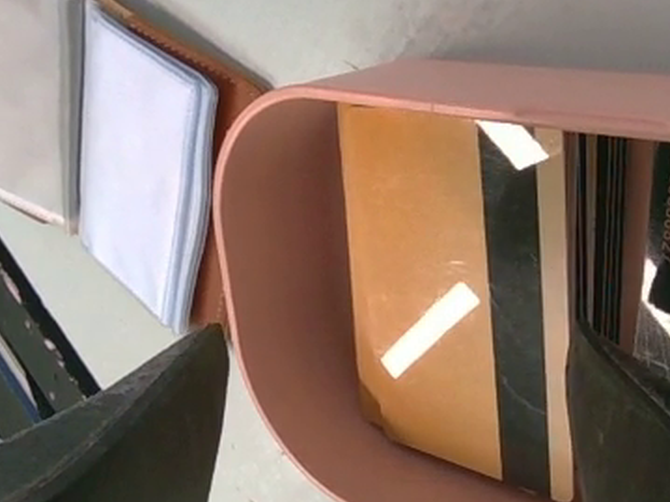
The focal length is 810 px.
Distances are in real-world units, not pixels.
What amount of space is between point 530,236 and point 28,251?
11.06 inches

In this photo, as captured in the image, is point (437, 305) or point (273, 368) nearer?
point (437, 305)

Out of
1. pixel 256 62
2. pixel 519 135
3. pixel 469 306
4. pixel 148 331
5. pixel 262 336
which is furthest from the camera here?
pixel 148 331

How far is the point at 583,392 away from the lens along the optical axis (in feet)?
0.434

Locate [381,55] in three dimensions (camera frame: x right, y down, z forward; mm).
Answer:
(12, -48, 196)

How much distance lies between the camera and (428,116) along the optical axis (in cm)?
16.2

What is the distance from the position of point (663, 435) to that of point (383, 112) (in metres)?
0.096

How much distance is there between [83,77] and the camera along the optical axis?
28.1cm

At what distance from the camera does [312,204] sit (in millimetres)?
200

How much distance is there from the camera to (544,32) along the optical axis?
0.537 ft

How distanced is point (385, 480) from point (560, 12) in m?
0.114

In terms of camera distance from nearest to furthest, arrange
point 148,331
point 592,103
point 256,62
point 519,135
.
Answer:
point 592,103 < point 519,135 < point 256,62 < point 148,331

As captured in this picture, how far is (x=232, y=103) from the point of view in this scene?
23.4 cm

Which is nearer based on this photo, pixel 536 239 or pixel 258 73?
pixel 536 239

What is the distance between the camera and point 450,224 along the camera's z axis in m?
0.167

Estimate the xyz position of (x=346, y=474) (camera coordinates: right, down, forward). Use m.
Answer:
(0.003, 0.055, 0.196)

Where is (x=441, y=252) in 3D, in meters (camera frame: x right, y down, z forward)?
(0.023, 0.000, 0.172)

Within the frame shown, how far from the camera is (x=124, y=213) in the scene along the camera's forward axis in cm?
28.2

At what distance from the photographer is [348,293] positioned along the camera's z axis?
216 millimetres

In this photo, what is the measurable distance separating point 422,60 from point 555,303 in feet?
0.213

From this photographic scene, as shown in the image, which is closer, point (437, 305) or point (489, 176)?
point (489, 176)

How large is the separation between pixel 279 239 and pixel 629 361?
0.332ft

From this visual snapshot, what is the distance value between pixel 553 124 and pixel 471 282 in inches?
2.10
